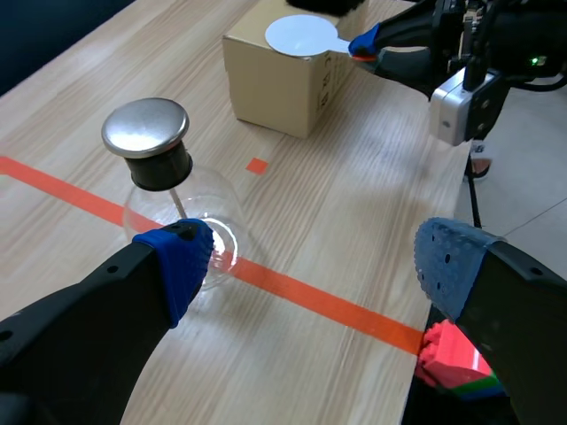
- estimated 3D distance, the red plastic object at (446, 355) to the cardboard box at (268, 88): 290 mm
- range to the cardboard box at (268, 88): 360 mm
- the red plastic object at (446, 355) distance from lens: 230 mm
